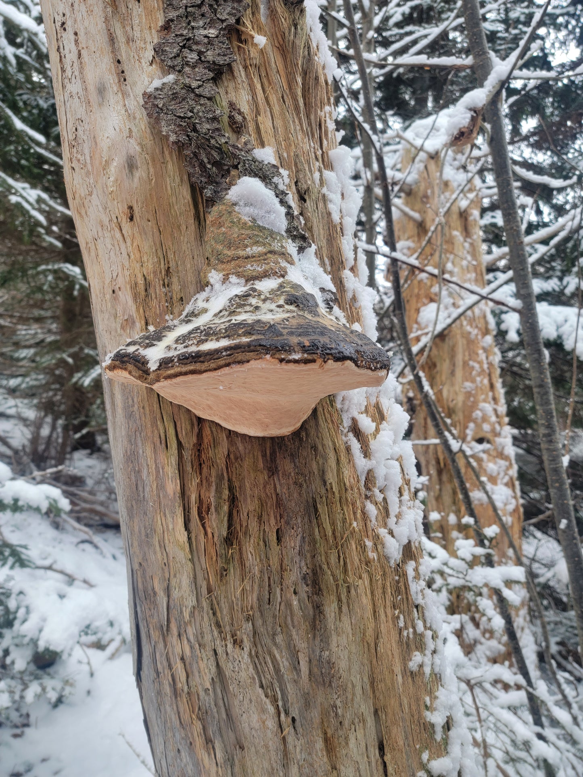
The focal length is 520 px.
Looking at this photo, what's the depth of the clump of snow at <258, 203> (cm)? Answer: 46.8 centimetres
